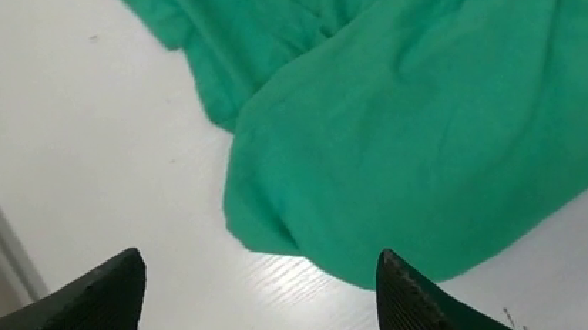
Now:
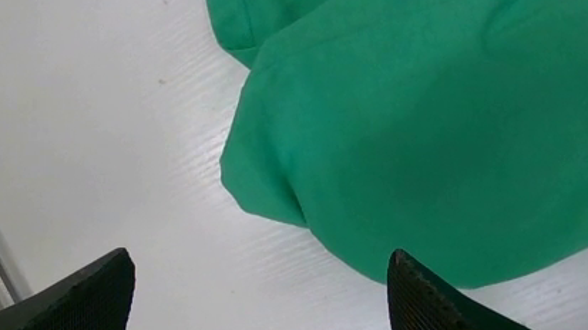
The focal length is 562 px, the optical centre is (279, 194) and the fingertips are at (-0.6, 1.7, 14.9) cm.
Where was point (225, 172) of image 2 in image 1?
[228, 219]
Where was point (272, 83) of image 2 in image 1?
[252, 140]
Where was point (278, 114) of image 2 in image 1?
[262, 165]
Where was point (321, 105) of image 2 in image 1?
[290, 149]
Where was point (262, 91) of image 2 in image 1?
[245, 148]
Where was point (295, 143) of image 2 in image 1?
[279, 185]
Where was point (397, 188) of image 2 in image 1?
[365, 204]
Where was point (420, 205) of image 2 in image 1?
[386, 215]
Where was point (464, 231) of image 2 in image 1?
[425, 229]
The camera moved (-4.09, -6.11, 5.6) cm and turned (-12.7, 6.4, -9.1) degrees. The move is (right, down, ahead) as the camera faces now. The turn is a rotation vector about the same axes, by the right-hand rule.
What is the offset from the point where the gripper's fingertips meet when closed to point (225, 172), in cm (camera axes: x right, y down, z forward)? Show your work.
Same point in image 1: (228, 219)
Lens distortion: small
Corrected for the turn = (228, 219) rotated by (12.7, -6.4, 9.1) degrees = (169, 79)
Disparity in y = 79 − 172 = -93 px
Pixels from centre = 79 − 194 = -115 px
Depth = (focal length × move down − pixels from centre × move ahead) / disparity = (562 × (-6.11) − (-115) × 5.6) / (-93) = (-3433.82 − (-644)) / (-93) = -2789.82 / (-93) = 30.0 cm
Right of the camera = (x − centre x) × depth / focal length = (225 − 279) × 30.0 / 562 = -2.9 cm
Down from the camera = (y − centre y) × depth / focal length = (172 − 194) × 30.0 / 562 = -1.2 cm
Offset = (right, down, depth) − fingertips = (-2.9, -1.2, 30.0) − (-0.6, 1.7, 14.9) = (-2.3, -2.9, 15.1) cm
Is that point where the fingertips would close? no
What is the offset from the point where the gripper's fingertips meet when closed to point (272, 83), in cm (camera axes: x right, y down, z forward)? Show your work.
Same point in image 1: (252, 140)
Lens distortion: small
Corrected for the turn = (252, 140) rotated by (12.7, -6.4, 9.1) degrees = (205, -1)
Disparity in y = -1 − 83 = -84 px
Pixels from centre = -1 − 194 = -195 px
Depth = (focal length × move down − pixels from centre × move ahead) / disparity = (562 × (-6.11) − (-195) × 5.6) / (-84) = (-3433.82 − (-1092)) / (-84) = -2341.82 / (-84) = 27.9 cm
Right of the camera = (x − centre x) × depth / focal length = (272 − 279) × 27.9 / 562 = -0.3 cm
Down from the camera = (y − centre y) × depth / focal length = (83 − 194) × 27.9 / 562 = -5.5 cm
Offset = (right, down, depth) − fingertips = (-0.3, -5.5, 27.9) − (-0.6, 1.7, 14.9) = (0.3, -7.2, 13.0) cm
Is that point where the fingertips would close? no
